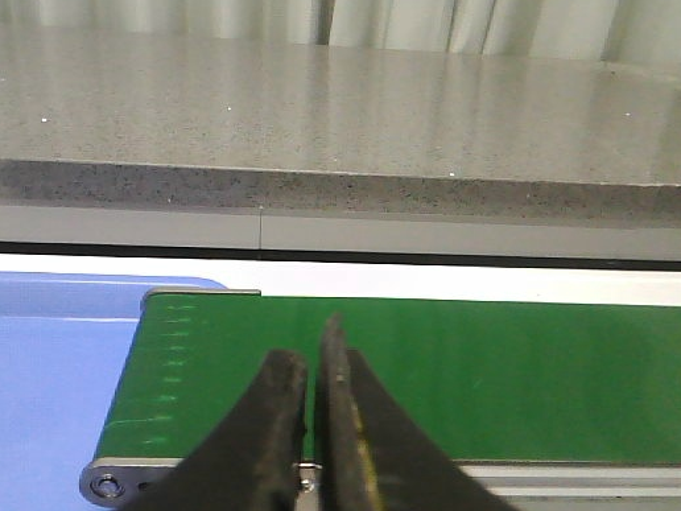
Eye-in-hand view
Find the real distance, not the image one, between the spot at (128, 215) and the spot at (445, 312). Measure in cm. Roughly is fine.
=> 32cm
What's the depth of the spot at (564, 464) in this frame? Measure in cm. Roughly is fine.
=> 33cm
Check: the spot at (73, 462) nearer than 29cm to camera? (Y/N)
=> N
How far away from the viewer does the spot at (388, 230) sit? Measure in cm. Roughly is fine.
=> 62cm
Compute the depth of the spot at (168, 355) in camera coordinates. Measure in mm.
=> 377mm
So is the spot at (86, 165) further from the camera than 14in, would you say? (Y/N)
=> Y
